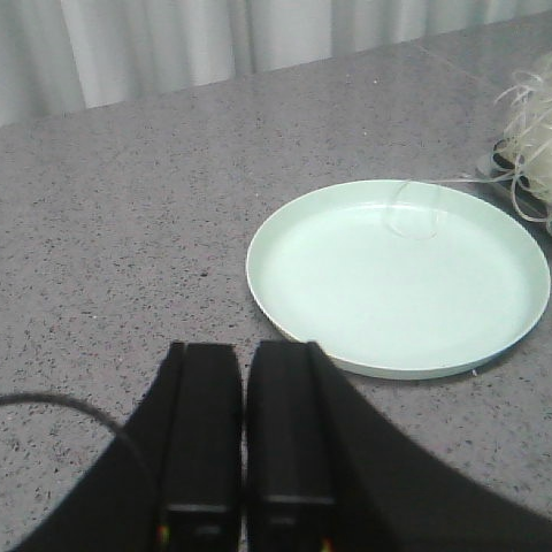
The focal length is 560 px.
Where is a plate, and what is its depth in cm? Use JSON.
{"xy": [412, 278], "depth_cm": 36.8}
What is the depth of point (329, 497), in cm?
7.7
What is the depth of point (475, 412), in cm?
29.1
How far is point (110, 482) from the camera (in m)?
0.07
